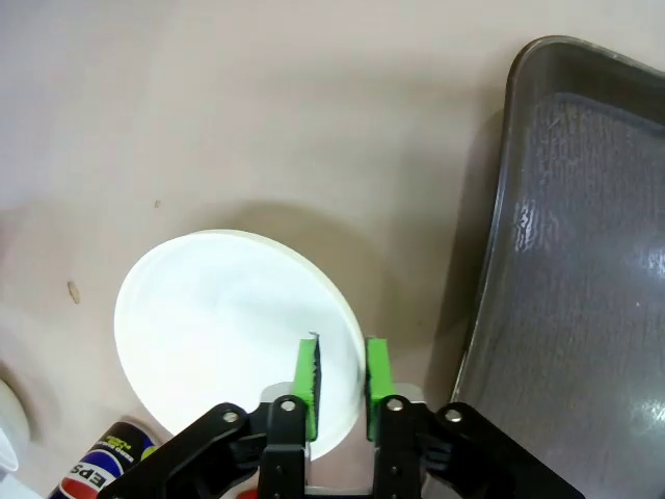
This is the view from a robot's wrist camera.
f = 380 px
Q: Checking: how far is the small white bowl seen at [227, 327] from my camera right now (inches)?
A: It's 7.0 inches away.
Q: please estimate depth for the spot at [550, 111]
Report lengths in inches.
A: Close to 5.7 inches.
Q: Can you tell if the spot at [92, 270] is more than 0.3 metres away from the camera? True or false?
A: False
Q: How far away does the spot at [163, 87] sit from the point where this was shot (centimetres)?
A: 16.7 centimetres from the camera.
